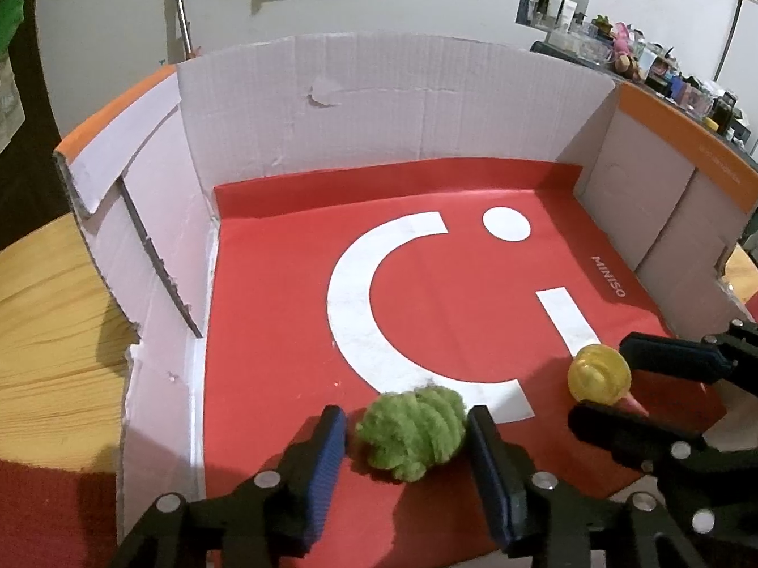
The cardboard box at (381, 103) and the fuzzy green toy at (413, 432) are 17 cm apart.
Between the fuzzy green toy and the cardboard box, the one closer to the camera is the fuzzy green toy.
The real width of the fuzzy green toy is roughly 4 cm.
